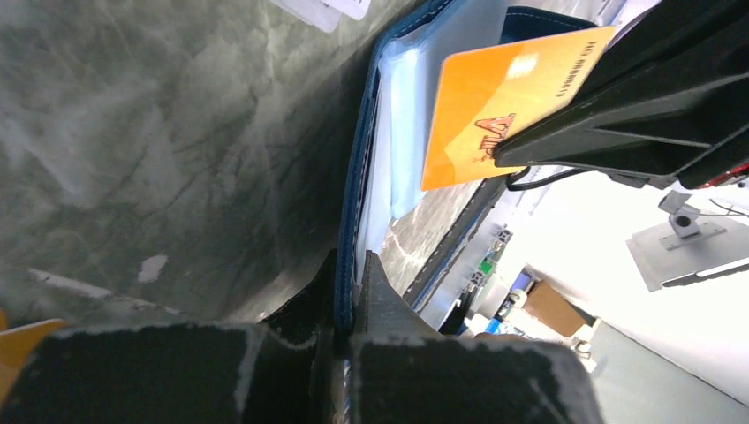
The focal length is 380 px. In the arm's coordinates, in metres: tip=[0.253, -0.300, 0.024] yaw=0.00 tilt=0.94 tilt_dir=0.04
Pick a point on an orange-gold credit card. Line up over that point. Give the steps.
Orange-gold credit card: pixel (508, 83)
Going straight down, the gripper lands at: (328, 240)
Offset right in the image: about 0.055 m
Offset up in the image: about 0.058 m
Image right, in the arm's axes = (cos(yaw), sin(yaw)) = (cos(0.00), sin(0.00)) = (1.000, 0.000)
Image up, in the arm's axes = (-sin(yaw), cos(yaw)) = (0.000, 1.000)
Move = offset right * image right + offset up * image up = 0.055 * (1.000, 0.000) + 0.058 * (0.000, 1.000) = (0.055, 0.058) m
Target = tip + move = (0.253, -0.300) + (0.055, 0.058) = (0.308, -0.242) m
Length of the move = sqrt(0.055^2 + 0.058^2) = 0.080 m
Lined up to begin with (within 0.02 m)? 0.080 >= 0.02, so no
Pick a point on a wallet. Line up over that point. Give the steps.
Wallet: pixel (526, 22)
Going straight down, the gripper lands at: (328, 240)
Offset right in the image: about 0.125 m
Offset up in the image: about 0.050 m
Image right, in the arm's axes = (cos(yaw), sin(yaw)) = (cos(0.00), sin(0.00)) = (1.000, 0.000)
Image up, in the arm's axes = (-sin(yaw), cos(yaw)) = (0.000, 1.000)
Move = offset right * image right + offset up * image up = 0.125 * (1.000, 0.000) + 0.050 * (0.000, 1.000) = (0.125, 0.050) m
Target = tip + move = (0.253, -0.300) + (0.125, 0.050) = (0.378, -0.250) m
Length of the move = sqrt(0.125^2 + 0.050^2) = 0.135 m
Lined up to begin with (within 0.02 m)? 0.135 >= 0.02, so no
